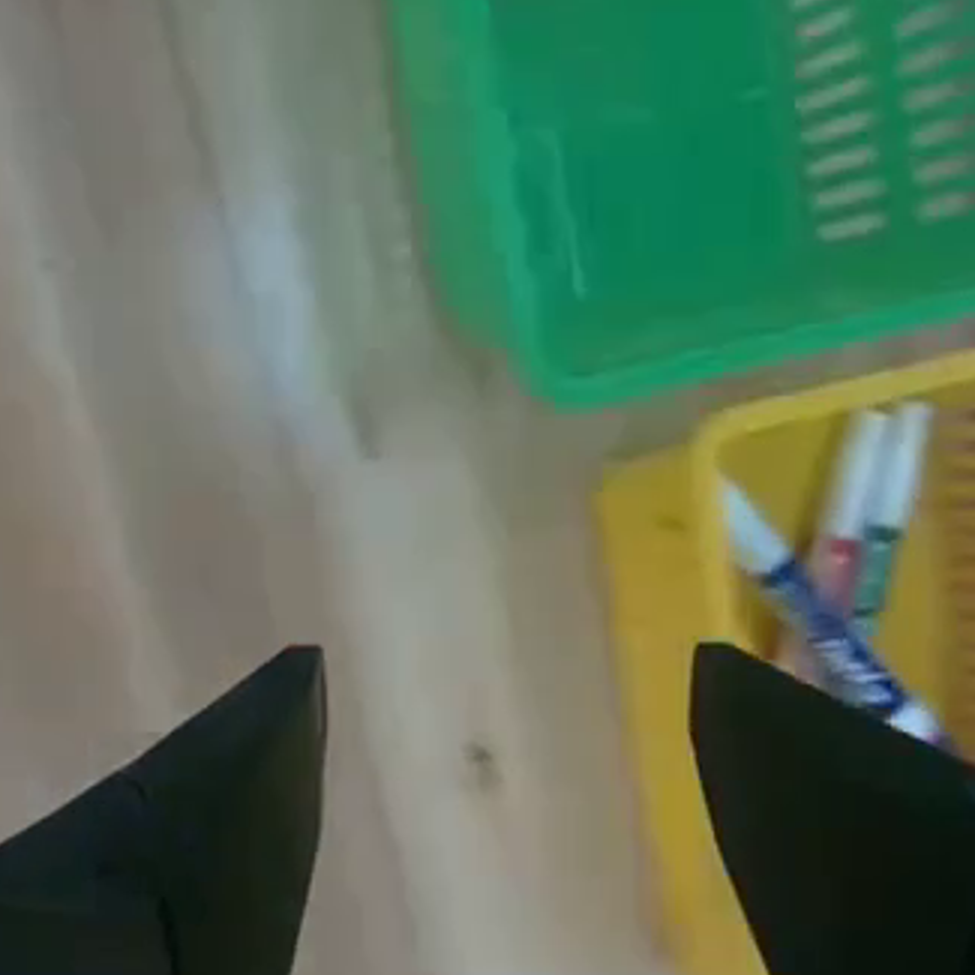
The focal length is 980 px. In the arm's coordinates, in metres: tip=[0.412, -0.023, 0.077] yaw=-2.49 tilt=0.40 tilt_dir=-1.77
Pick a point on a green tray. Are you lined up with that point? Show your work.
Green tray: pixel (742, 145)
Where the gripper would land: (326, 558)
Error right in the image ≈ 0.094 m
Error up in the image ≈ 0.088 m
Image right, in the arm's axes = (cos(yaw), sin(yaw)) = (cos(-2.49), sin(-2.49)) = (-0.795, -0.606)
Image up, in the arm's axes = (-sin(yaw), cos(yaw)) = (0.606, -0.795)
Move = error right * image right + error up * image up = 0.094 * (-0.795, -0.606) + 0.088 * (0.606, -0.795) = (-0.021, -0.127) m
New position = tip + move = (0.412, -0.023) + (-0.021, -0.127) = (0.391, -0.150) m
Length of the move = sqrt((-0.021)^2 + (-0.127)^2) = 0.129 m
Lined up (within 0.02 m)? 0.129 >= 0.02, so no
